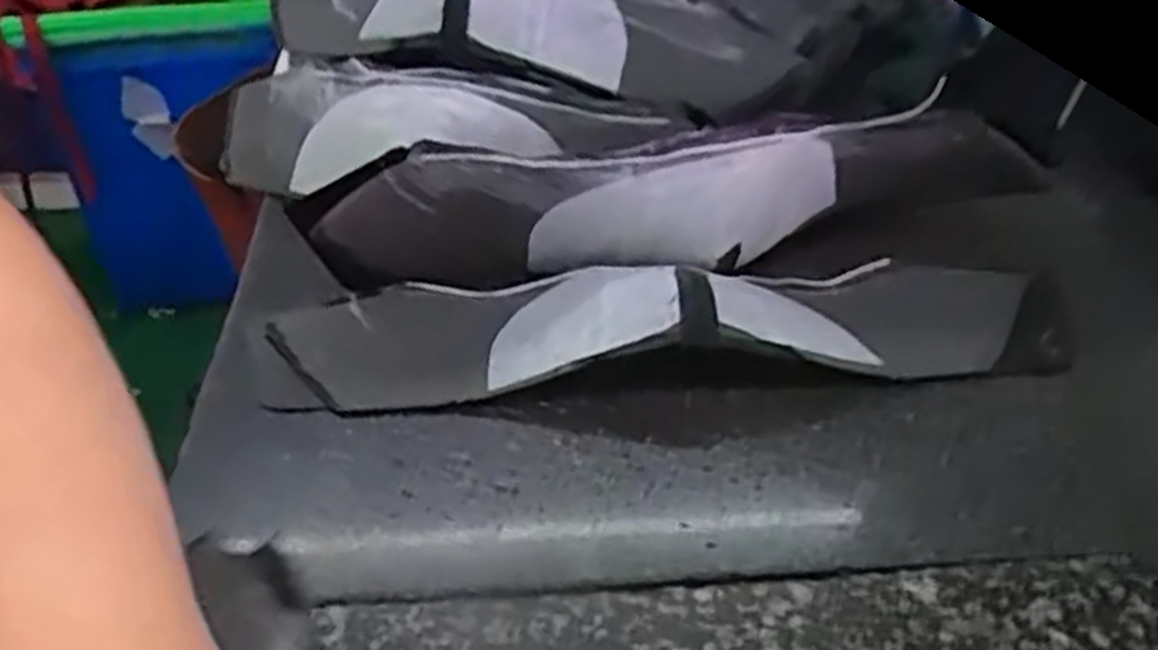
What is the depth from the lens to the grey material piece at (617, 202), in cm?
42.2
